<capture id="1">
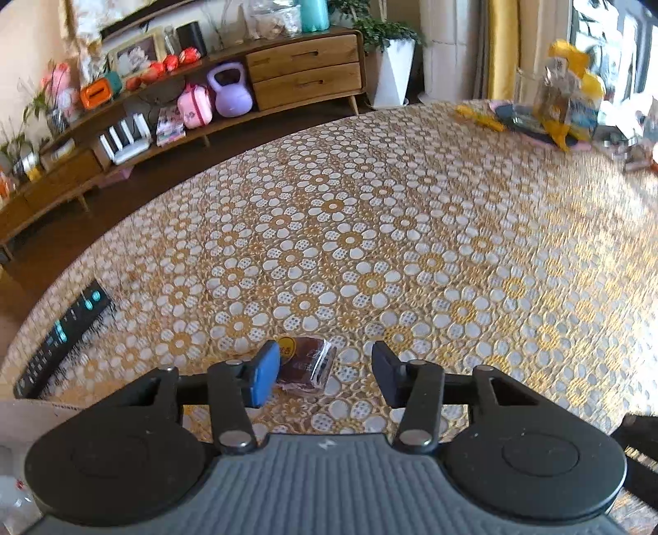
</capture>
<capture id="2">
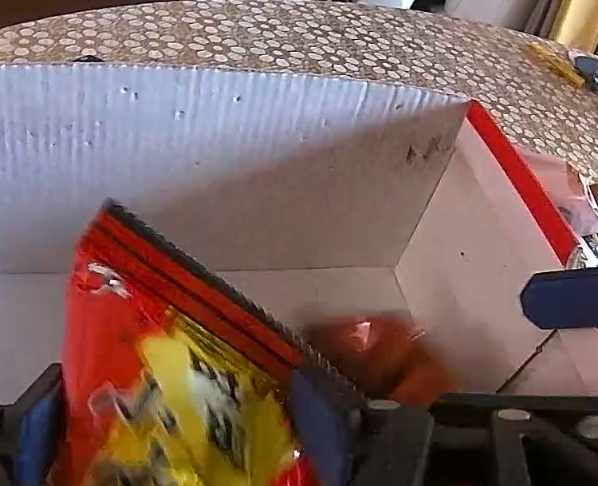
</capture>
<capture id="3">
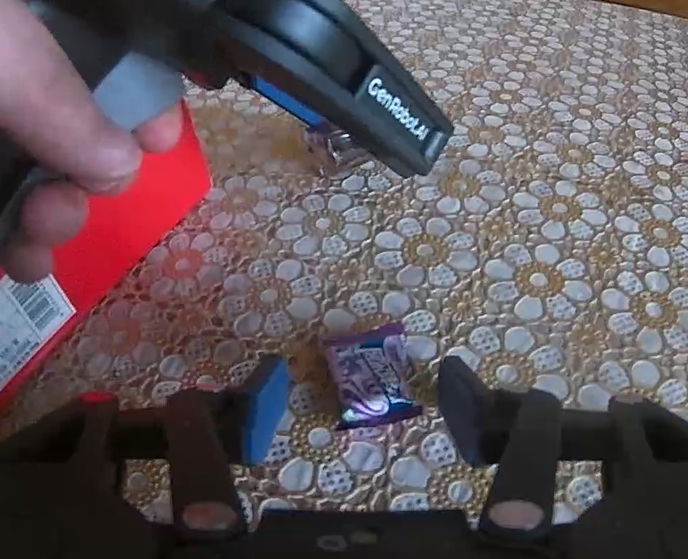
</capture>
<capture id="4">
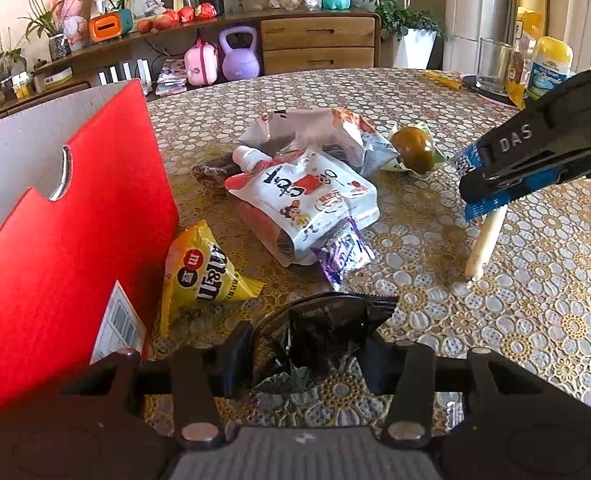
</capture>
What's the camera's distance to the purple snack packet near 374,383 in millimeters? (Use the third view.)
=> 163 millimeters
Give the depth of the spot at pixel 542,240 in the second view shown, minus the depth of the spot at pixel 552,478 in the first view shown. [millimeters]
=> 166 millimeters
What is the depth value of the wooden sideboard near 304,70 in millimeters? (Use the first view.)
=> 1151 millimeters
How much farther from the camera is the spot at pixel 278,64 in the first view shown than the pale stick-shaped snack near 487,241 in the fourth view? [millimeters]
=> 913 millimeters
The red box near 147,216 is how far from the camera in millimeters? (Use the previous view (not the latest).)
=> 230 millimeters
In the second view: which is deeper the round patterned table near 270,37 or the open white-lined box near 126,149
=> The round patterned table
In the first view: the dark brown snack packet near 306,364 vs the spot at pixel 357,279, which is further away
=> The spot at pixel 357,279
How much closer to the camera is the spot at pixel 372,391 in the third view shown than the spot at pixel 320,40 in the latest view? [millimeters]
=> 1194 millimeters
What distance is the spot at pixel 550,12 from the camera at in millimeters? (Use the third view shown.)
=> 374 millimeters
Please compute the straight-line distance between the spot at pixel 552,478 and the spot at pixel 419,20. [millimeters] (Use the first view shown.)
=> 1818 millimeters
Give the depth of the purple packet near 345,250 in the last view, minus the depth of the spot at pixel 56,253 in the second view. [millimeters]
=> -55 millimeters
